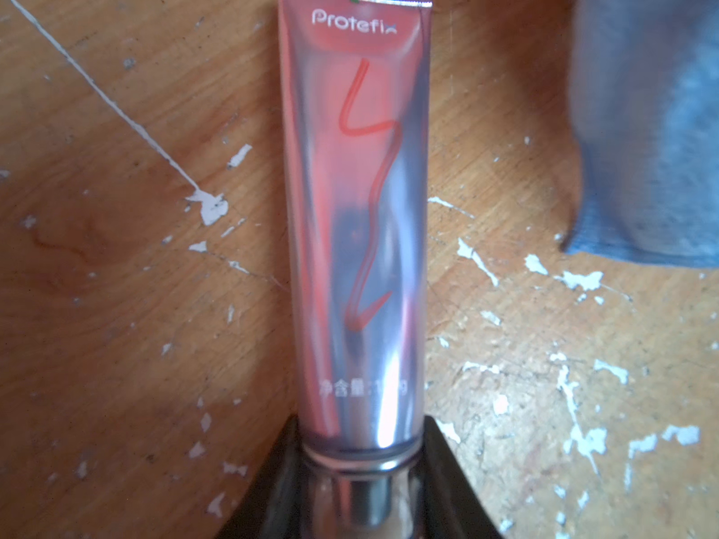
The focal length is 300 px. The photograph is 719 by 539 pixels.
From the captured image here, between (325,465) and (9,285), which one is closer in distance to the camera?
(325,465)

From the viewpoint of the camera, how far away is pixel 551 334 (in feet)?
0.375

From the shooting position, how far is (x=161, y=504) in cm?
9.3

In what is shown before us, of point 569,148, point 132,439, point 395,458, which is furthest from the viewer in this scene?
point 569,148

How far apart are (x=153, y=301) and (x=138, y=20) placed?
0.099 m

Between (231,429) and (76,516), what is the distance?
0.048m

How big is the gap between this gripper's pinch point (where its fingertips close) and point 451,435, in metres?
0.034

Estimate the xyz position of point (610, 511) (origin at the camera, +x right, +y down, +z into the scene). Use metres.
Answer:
(0.089, 0.080, 0.109)

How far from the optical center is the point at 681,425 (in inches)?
4.57

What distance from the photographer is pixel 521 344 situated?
11.2cm

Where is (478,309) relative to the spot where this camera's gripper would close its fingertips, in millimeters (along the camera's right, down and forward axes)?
(44, -35, 16)

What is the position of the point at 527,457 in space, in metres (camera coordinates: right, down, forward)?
(0.059, 0.062, 0.108)

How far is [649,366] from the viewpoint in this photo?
11.7 cm

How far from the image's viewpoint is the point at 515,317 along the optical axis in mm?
113

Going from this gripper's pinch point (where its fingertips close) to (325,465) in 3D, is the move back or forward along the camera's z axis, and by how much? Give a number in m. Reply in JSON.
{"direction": "back", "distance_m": 0.024}

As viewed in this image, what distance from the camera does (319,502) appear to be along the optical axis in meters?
0.073

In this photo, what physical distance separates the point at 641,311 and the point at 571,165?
0.060 m

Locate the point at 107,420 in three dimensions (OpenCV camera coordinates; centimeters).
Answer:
(-7.8, 4.4, 9.4)

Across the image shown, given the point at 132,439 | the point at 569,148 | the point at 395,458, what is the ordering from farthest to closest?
the point at 569,148 > the point at 132,439 > the point at 395,458

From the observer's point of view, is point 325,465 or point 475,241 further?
point 475,241

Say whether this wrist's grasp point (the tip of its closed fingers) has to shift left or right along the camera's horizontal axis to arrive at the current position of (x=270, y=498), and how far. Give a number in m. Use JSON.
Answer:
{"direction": "left", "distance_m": 0.018}

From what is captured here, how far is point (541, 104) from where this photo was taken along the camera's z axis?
0.126 metres

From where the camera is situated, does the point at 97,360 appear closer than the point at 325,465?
No

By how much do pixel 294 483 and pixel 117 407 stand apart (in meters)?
0.066

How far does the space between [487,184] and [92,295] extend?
0.473 ft

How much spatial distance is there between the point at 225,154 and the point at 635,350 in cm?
17.0

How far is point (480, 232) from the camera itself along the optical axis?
4.57 inches
